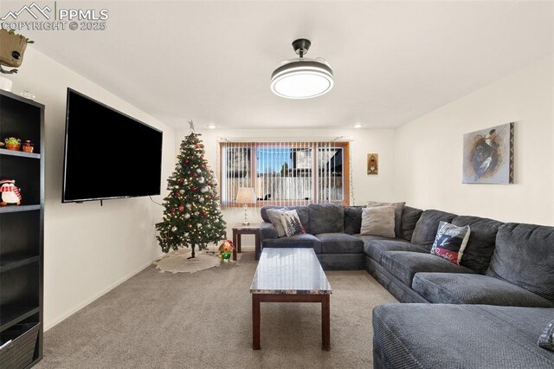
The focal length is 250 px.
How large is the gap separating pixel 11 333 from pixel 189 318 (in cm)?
121

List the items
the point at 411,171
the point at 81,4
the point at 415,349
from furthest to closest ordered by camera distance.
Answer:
the point at 411,171, the point at 81,4, the point at 415,349

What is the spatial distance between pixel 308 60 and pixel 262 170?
3368mm

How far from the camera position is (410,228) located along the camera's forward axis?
385 centimetres

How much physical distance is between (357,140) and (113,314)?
4744mm

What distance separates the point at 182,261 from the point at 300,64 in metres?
3.64

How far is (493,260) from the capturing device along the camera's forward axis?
237 cm

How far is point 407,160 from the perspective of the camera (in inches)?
186

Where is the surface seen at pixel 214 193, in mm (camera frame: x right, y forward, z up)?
(-1069, 4328, -155)

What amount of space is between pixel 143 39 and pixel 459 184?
3905 millimetres

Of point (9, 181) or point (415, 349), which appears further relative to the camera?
point (9, 181)

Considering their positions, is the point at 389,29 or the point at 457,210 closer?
the point at 389,29

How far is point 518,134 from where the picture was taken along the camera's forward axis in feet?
8.36

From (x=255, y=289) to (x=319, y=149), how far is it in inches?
145

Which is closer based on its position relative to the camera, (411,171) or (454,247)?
(454,247)

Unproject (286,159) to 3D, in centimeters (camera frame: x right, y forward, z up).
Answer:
(18, 515, 50)

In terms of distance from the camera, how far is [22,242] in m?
1.85

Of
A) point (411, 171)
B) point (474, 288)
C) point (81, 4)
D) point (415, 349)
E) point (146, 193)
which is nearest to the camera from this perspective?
point (415, 349)

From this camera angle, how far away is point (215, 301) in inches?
109

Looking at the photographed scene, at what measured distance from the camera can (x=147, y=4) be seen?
1.61 meters

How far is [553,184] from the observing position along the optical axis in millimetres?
2234

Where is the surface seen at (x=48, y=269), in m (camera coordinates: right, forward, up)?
(-2.02, 2.25, -0.75)

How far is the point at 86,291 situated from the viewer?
2686 millimetres
